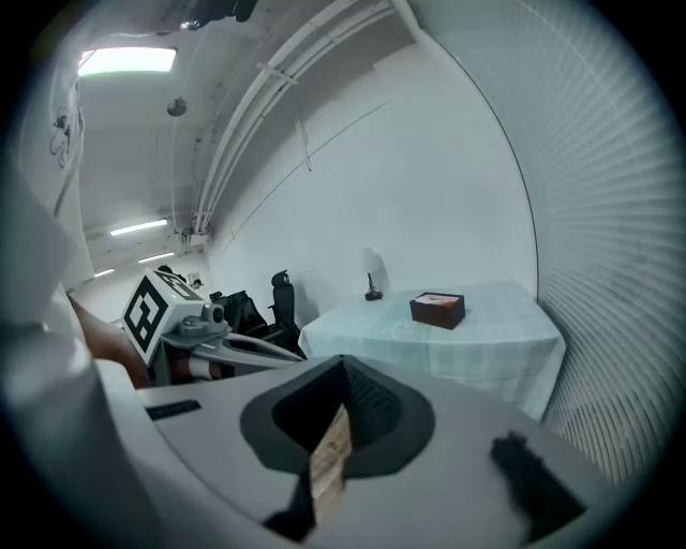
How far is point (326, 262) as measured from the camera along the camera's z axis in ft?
4.980

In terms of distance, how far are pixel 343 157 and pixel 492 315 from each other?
4.699 ft

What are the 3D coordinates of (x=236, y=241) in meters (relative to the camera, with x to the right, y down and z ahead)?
(-2.039, -0.607, 2.715)

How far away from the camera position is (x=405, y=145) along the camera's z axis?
0.883 metres

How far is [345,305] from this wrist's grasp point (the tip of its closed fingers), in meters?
1.110

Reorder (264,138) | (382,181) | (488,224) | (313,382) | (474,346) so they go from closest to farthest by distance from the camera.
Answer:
(313,382)
(474,346)
(488,224)
(382,181)
(264,138)

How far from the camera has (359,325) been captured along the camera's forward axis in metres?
0.814

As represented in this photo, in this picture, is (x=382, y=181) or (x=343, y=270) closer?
(x=382, y=181)

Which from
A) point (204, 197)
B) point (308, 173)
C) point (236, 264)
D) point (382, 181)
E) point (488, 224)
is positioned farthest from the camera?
point (236, 264)

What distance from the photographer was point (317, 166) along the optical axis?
1.318 meters

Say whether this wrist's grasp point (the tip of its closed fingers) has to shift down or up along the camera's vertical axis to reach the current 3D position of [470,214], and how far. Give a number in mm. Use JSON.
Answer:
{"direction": "up", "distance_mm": 404}

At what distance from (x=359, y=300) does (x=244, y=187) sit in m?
2.513

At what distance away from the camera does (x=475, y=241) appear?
809 mm

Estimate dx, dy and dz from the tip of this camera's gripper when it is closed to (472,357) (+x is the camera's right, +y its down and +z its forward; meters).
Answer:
(0.442, 0.232, 0.322)

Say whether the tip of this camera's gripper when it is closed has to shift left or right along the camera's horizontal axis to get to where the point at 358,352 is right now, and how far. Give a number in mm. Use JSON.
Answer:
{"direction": "right", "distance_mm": 76}

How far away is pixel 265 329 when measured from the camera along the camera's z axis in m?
1.845

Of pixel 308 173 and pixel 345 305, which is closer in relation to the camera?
pixel 345 305

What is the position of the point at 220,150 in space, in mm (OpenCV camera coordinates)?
(-1437, -1432, 1332)

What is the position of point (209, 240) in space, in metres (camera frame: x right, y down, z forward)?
(-4.056, -0.999, 4.020)

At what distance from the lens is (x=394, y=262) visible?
1140mm

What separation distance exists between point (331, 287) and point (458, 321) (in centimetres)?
115.3

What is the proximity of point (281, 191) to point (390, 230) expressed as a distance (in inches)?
53.25

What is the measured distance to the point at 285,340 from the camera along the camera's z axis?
4.705ft

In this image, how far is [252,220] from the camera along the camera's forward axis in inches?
86.45

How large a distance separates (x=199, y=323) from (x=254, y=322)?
2283 mm

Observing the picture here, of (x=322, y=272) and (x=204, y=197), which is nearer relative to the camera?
(x=322, y=272)

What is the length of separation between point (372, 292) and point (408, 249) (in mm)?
399
